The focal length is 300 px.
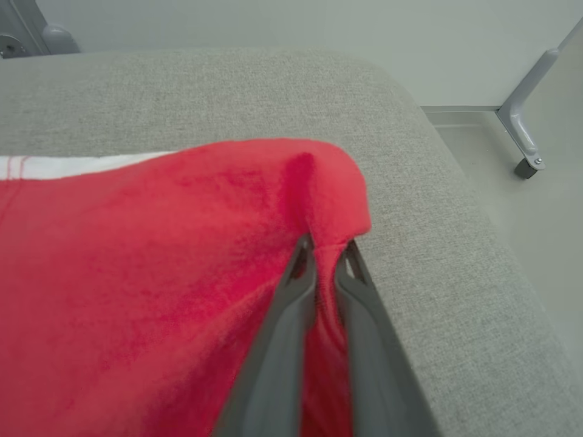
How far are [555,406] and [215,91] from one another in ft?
0.933

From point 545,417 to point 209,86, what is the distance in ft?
0.949

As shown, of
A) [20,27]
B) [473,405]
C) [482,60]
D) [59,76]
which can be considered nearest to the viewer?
[473,405]

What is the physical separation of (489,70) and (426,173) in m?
0.666

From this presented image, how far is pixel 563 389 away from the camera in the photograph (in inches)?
5.64

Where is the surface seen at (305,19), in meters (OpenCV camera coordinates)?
(0.024, -0.342, 0.507)

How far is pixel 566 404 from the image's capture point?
0.140m

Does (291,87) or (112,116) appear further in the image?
(291,87)

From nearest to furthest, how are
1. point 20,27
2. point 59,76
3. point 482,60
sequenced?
1. point 59,76
2. point 20,27
3. point 482,60

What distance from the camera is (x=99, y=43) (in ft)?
1.587

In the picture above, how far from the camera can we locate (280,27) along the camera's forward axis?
51.1cm

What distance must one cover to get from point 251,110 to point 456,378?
208 mm

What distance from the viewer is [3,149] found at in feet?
0.571

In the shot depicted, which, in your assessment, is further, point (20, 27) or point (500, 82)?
point (500, 82)

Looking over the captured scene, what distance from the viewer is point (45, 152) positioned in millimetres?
176

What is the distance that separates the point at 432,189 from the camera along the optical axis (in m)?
0.205

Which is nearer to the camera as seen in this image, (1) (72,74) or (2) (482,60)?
(1) (72,74)

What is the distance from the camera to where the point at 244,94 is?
22.8cm

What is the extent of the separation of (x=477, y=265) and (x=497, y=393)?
0.070 meters

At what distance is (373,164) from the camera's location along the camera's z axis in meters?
0.208

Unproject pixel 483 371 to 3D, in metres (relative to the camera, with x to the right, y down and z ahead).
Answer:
(0.098, 0.079, 0.144)

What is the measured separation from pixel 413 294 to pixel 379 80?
21.5 cm

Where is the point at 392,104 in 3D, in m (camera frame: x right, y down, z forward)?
(0.090, -0.102, 0.260)
